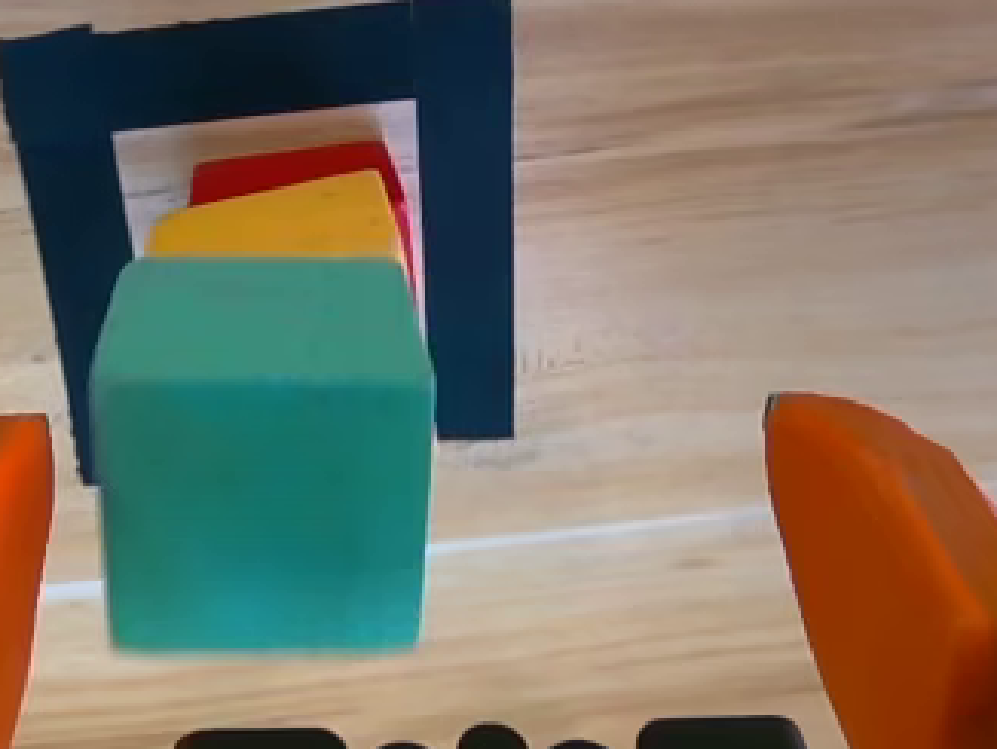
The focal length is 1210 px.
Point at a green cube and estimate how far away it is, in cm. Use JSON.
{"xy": [261, 389], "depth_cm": 14.1}
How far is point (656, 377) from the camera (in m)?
0.281
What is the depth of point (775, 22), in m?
0.245
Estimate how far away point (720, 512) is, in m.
0.300
